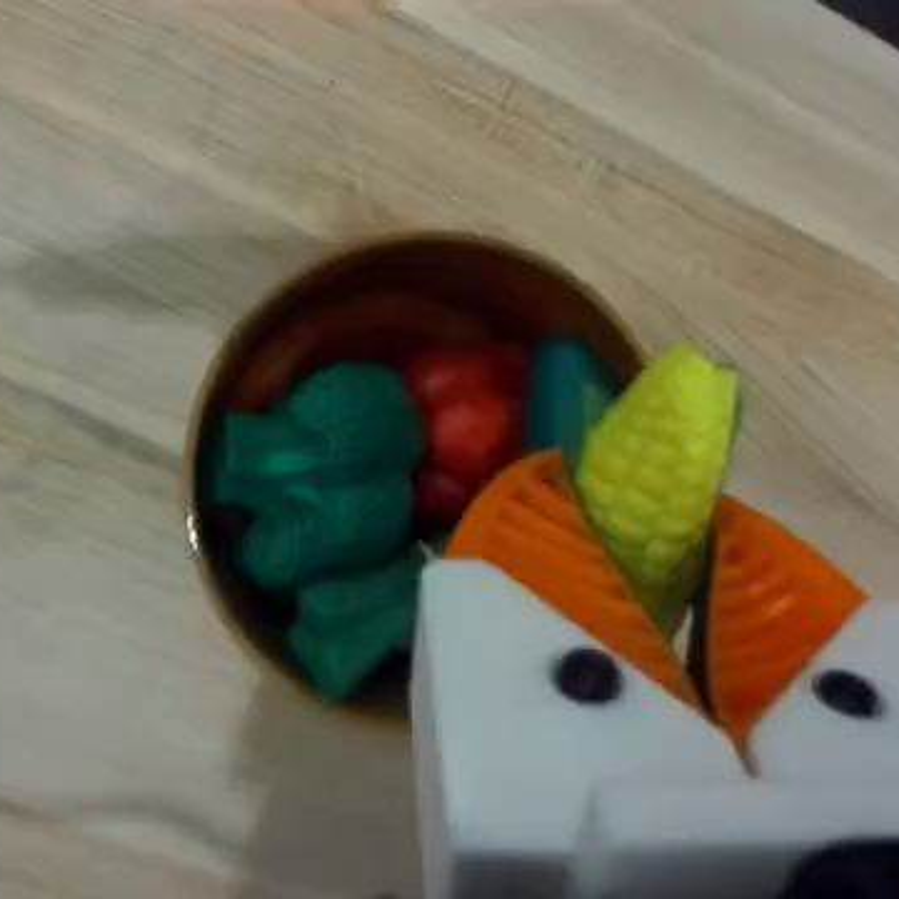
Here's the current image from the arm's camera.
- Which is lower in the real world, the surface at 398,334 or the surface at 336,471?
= surface at 398,334
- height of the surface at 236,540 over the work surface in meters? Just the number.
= 0.079
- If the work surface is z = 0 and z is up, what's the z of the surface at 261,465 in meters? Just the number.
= 0.094
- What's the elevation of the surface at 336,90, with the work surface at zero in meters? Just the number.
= 0.000
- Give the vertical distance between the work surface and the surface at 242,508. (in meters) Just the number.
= 0.084
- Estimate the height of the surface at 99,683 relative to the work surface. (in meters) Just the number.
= 0.000
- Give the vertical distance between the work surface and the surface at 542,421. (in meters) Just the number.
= 0.087
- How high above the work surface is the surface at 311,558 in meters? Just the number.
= 0.092
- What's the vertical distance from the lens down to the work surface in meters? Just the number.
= 0.342
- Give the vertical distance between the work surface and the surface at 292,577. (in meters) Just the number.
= 0.090
